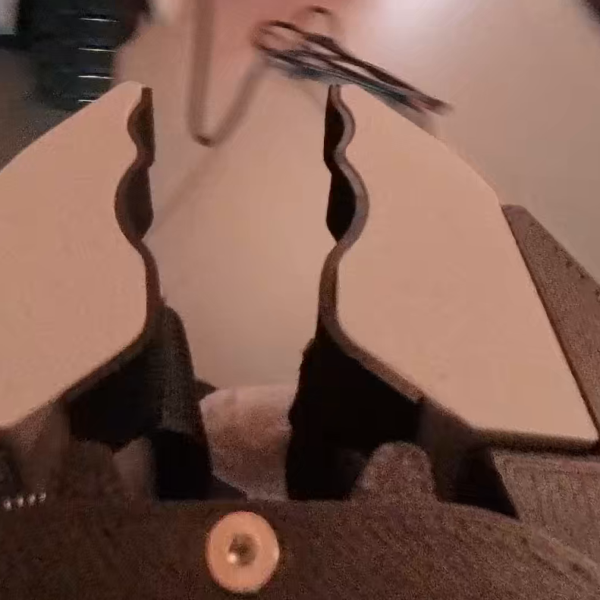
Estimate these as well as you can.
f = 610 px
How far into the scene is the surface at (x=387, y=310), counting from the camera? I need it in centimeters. about 8.1cm
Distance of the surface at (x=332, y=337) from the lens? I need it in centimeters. about 7.7cm
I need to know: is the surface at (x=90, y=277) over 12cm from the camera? no
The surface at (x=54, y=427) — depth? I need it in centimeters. about 6.8cm
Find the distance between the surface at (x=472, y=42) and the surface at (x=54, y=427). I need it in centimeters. about 51.1cm
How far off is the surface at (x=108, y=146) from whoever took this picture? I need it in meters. about 0.100m
